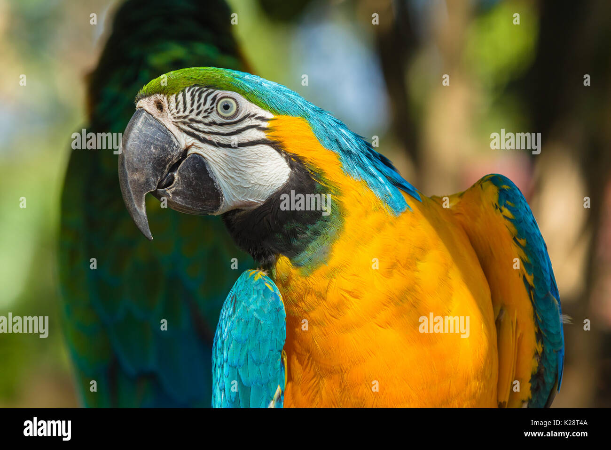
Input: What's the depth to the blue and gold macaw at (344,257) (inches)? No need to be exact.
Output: 15
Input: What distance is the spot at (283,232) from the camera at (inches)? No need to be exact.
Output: 15
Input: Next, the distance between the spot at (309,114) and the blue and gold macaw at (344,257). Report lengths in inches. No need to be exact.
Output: 4
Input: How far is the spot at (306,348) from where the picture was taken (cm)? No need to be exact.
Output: 39
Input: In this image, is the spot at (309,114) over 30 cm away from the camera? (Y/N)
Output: Y
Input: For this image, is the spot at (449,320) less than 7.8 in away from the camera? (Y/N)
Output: N
